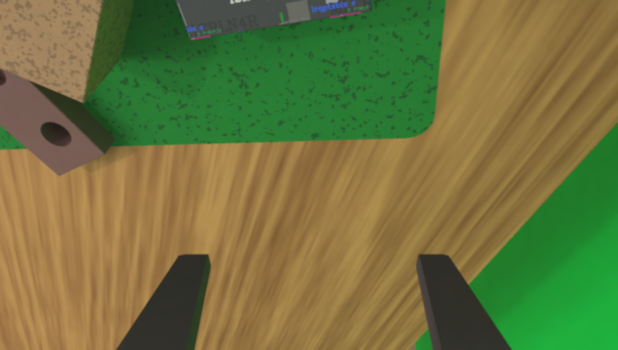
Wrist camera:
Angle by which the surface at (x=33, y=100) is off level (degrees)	0
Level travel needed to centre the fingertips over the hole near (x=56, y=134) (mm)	166
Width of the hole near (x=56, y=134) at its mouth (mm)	17
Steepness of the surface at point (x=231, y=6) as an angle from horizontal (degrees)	0
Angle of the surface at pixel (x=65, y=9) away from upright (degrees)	90
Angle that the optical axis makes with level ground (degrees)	49
